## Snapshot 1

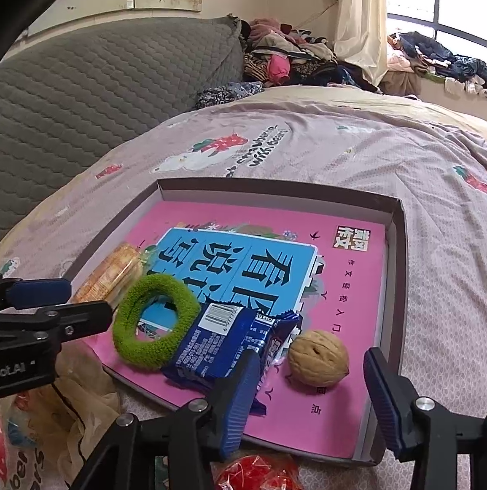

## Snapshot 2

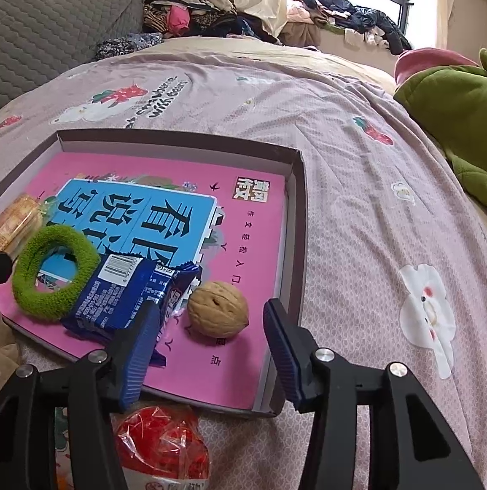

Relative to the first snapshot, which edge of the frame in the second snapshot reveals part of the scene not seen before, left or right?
right
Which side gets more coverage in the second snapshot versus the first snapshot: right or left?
right
